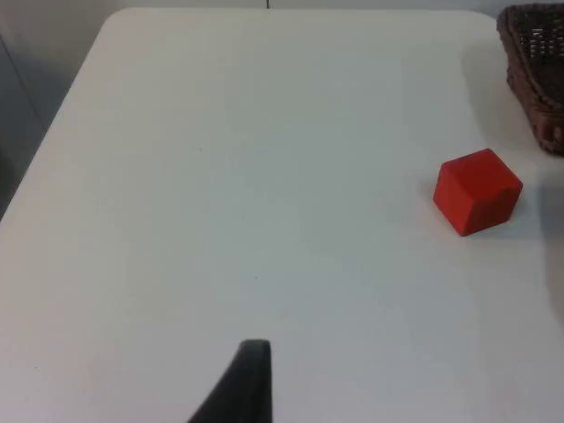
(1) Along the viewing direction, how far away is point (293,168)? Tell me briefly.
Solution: Point (293,168) sits about 56.0 centimeters away.
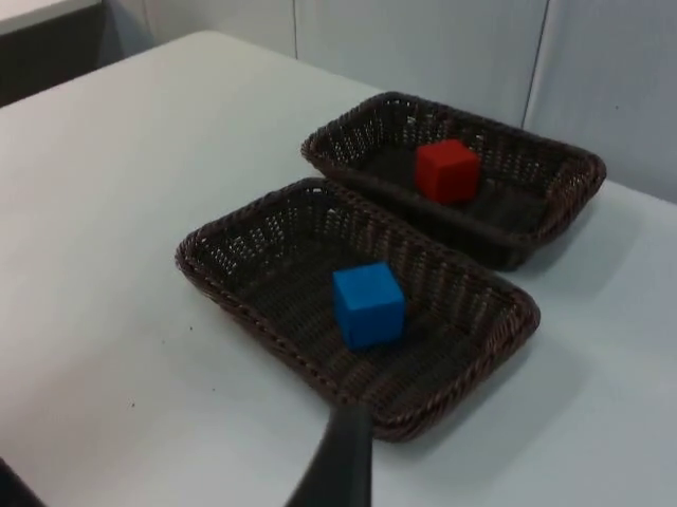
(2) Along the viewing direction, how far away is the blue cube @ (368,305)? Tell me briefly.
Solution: The blue cube @ (368,305) sits about 52.6 centimeters away.
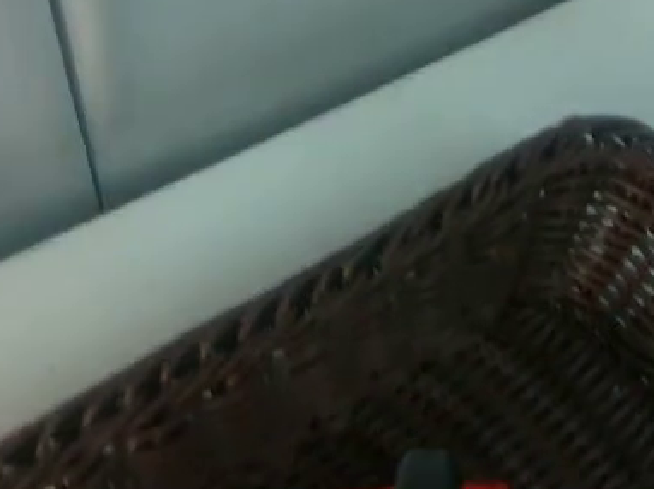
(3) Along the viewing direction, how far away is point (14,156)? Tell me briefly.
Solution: Point (14,156) sits about 37.1 centimeters away.
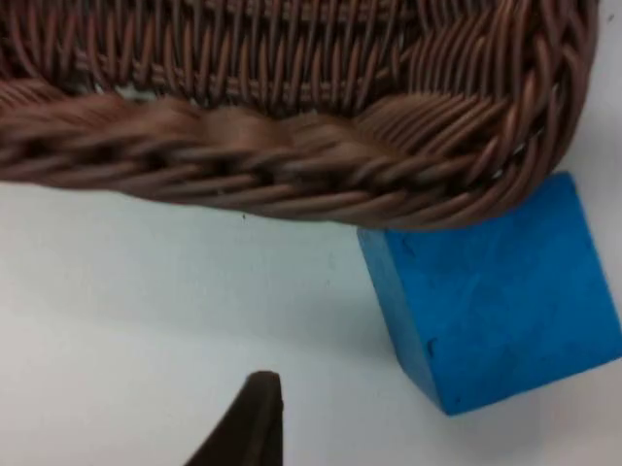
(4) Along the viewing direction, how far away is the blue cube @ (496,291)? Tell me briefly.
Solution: The blue cube @ (496,291) sits about 14.7 centimeters away.
